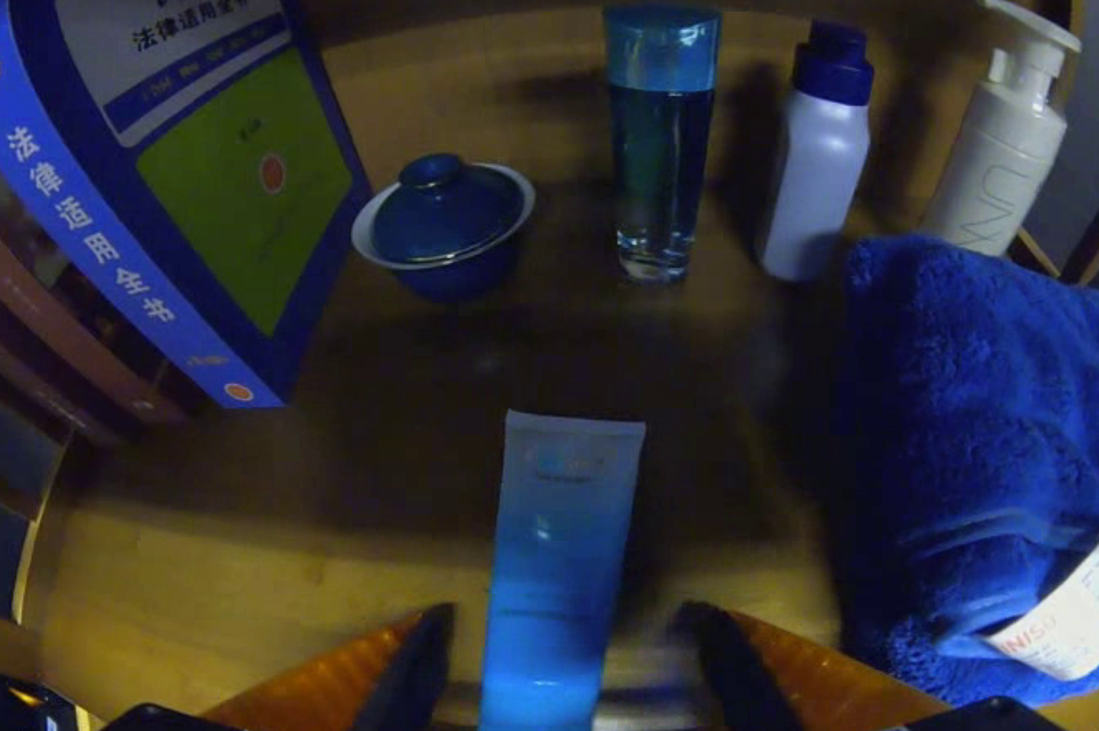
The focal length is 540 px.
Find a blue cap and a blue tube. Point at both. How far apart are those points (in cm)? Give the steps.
Blue cap: pixel (664, 37), depth ≈ 11.4 cm
Blue tube: pixel (560, 591), depth ≈ 13.3 cm
Gap across the image ≈ 17.6 cm
Depth gap = 13.3 - 11.4 = 1.9 cm
Total distance = √(gap across the image² + depth gap²) = √(17.6² + 1.9²) = 17.7 cm
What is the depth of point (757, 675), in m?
0.102
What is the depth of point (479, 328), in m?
0.218
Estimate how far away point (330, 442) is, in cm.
19.4
